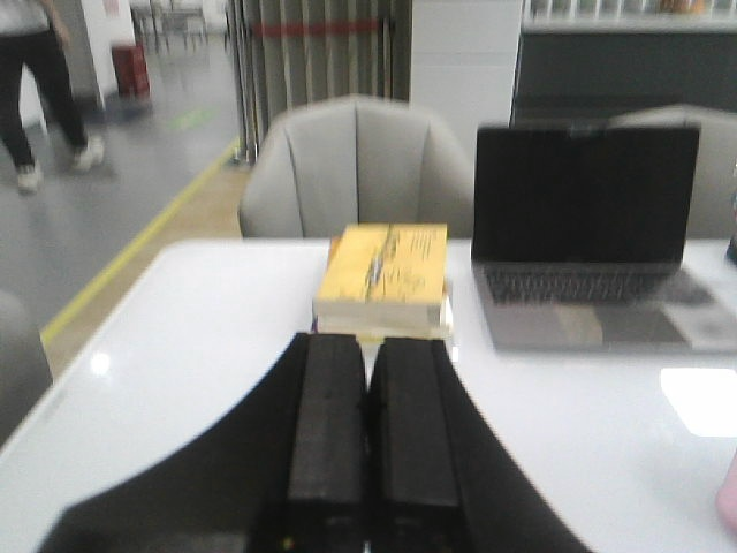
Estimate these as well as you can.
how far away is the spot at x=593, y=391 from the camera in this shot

57.8 cm

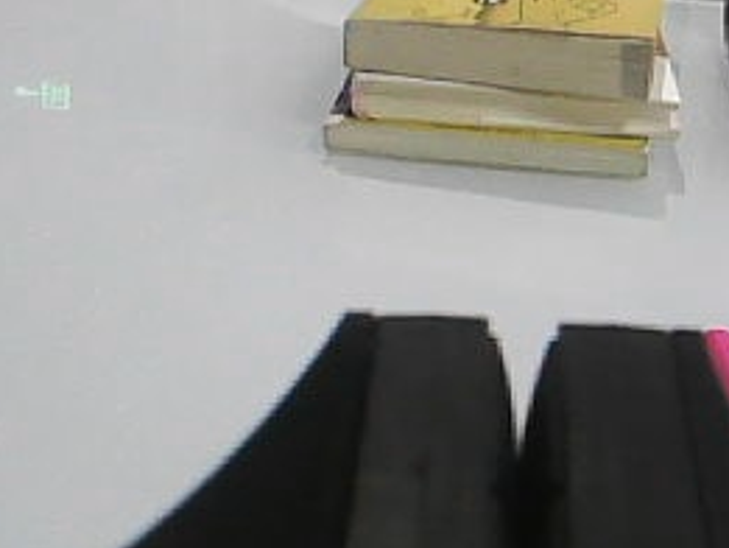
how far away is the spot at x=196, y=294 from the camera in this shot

53.3 cm

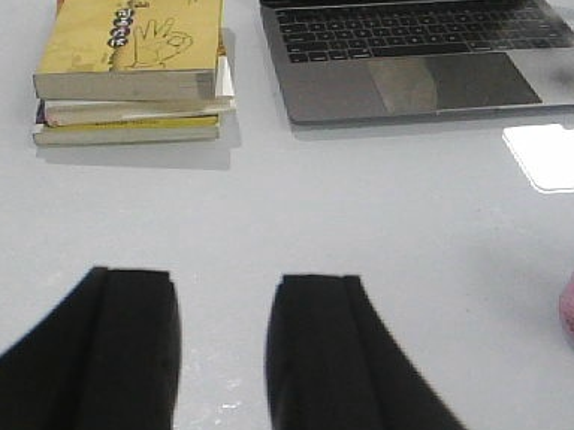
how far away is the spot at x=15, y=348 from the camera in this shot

8.9 cm

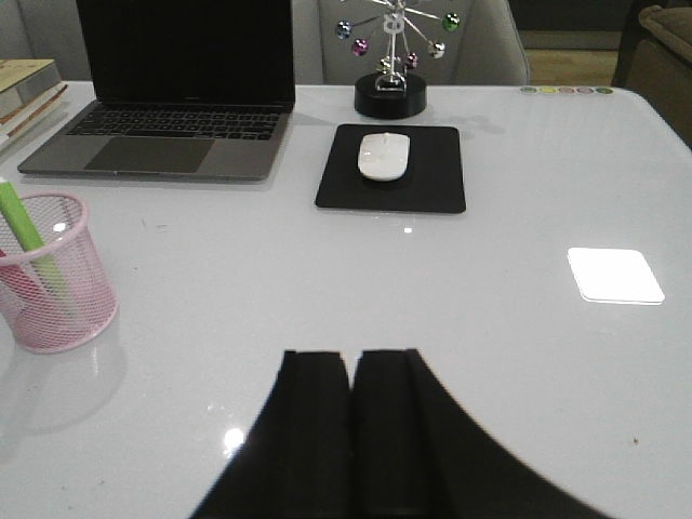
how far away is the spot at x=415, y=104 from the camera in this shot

75.6 cm

